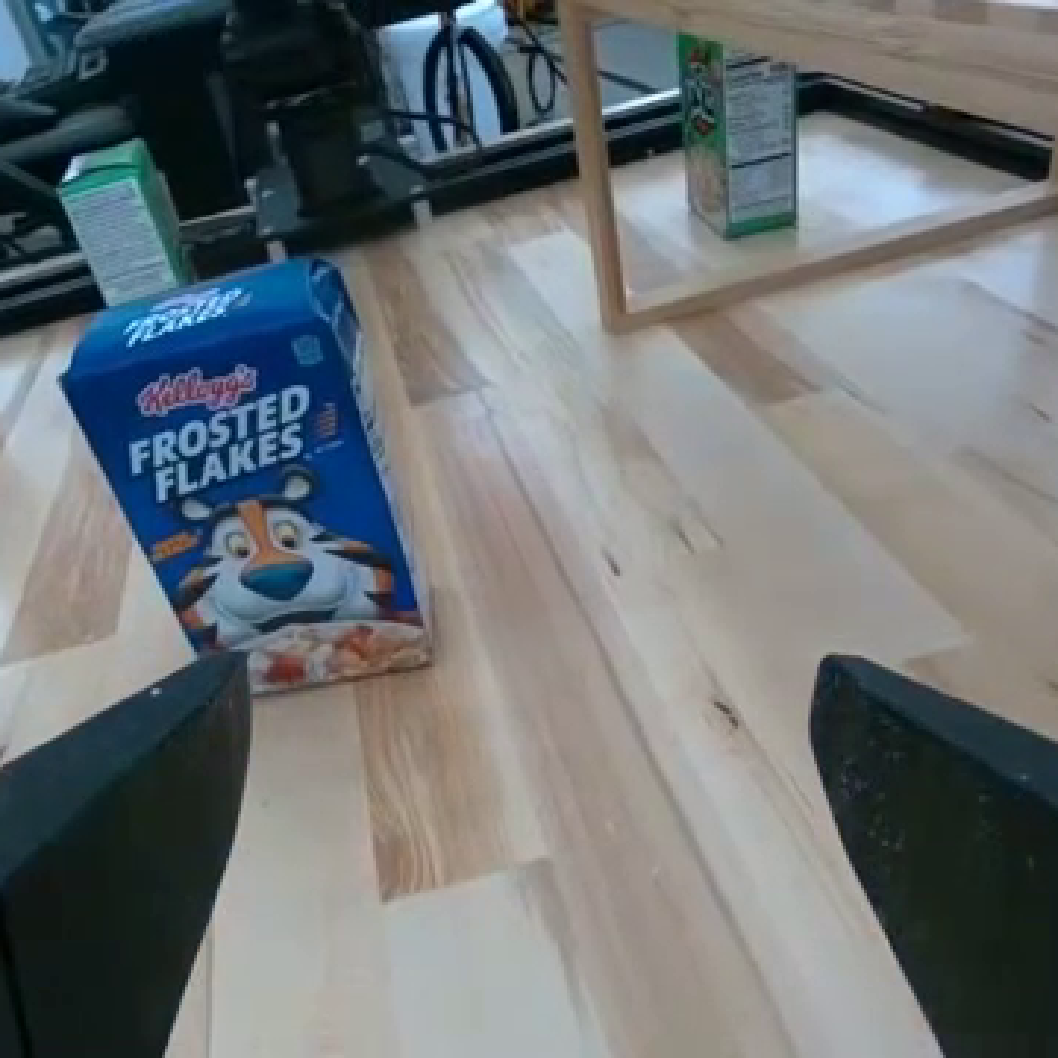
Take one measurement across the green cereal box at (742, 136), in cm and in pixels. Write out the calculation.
Actual size: about 6.3 cm
Edge pixels: (683, 136), (794, 136)
Size in the image = 794 - 683 = 111 px
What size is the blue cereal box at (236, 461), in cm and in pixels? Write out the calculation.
Actual size: about 12.7 cm
Edge pixels: (193, 285), (293, 687)
Size in the image = sqrt((293 - 193)^2 + (687 - 285)^2) = 414 px
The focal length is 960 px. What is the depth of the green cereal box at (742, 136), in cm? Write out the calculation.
Depth = focal length * actual size / size in the image = 960 * 6.3 / 111 = 54.5 cm
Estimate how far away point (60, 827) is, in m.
0.066
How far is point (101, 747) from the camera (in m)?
0.080
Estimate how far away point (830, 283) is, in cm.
46.5
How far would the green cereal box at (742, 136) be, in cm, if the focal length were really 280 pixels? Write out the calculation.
Depth = focal length * actual size / size in the image = 280 * 6.3 / 111 = 15.9 cm
